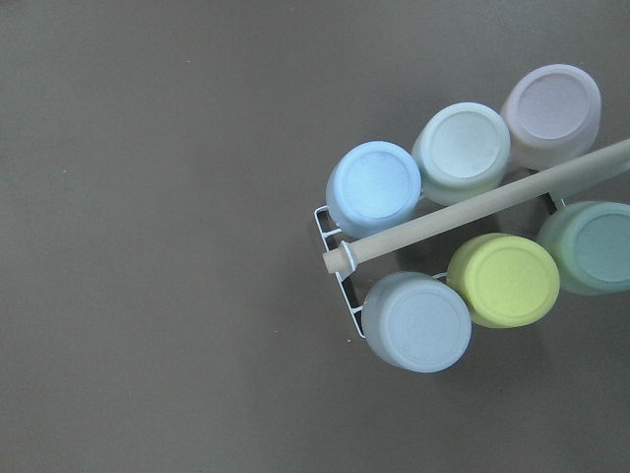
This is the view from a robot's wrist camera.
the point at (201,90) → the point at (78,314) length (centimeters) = 25.9
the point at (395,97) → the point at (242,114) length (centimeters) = 15.9
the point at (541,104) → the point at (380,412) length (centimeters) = 29.5
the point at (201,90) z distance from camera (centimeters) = 48.1
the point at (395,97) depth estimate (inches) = 18.7
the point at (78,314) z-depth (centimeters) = 45.0
